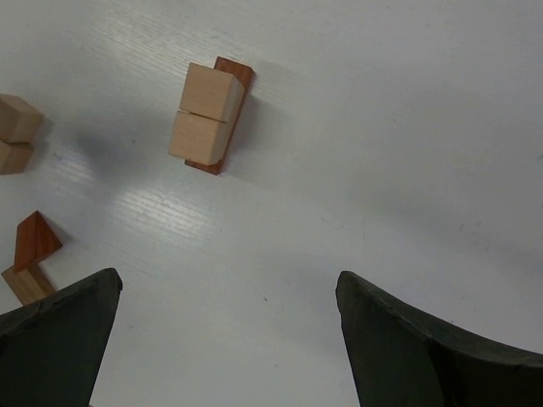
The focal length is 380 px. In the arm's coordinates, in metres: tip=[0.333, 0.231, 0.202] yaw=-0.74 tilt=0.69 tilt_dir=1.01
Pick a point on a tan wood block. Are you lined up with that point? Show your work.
Tan wood block: at (211, 92)
Where the gripper would land, going straight down: (269, 209)
Gap right in the image ≈ -0.032 m
Gap up in the image ≈ 0.086 m
Image right, in the arm's axes = (cos(yaw), sin(yaw)) = (cos(-0.74), sin(-0.74)) = (0.738, -0.674)
Image up, in the arm's axes = (-sin(yaw), cos(yaw)) = (0.674, 0.738)
Move = gap right × image right + gap up × image up = -0.032 × (0.738, -0.674) + 0.086 × (0.674, 0.738) = (0.034, 0.085) m
Target = tip + move = (0.333, 0.231) + (0.034, 0.085) = (0.367, 0.316) m
Distance to move = √(0.034² + 0.085²) = 0.092 m
Lined up (within 0.02 m)? 0.092 ≥ 0.02, so no
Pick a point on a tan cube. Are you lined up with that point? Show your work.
Tan cube: at (11, 118)
Where the gripper would land, going straight down: (269, 209)
Gap right in the image ≈ -0.214 m
Gap up in the image ≈ 0.077 m
Image right, in the arm's axes = (cos(yaw), sin(yaw)) = (cos(-0.74), sin(-0.74)) = (0.738, -0.674)
Image up, in the arm's axes = (-sin(yaw), cos(yaw)) = (0.674, 0.738)
Move = gap right × image right + gap up × image up = -0.214 × (0.738, -0.674) + 0.077 × (0.674, 0.738) = (-0.106, 0.201) m
Target = tip + move = (0.333, 0.231) + (-0.106, 0.201) = (0.227, 0.432) m
Distance to move = √((-0.106)² + 0.201²) = 0.227 m
Lined up (within 0.02 m)? 0.227 ≥ 0.02, so no
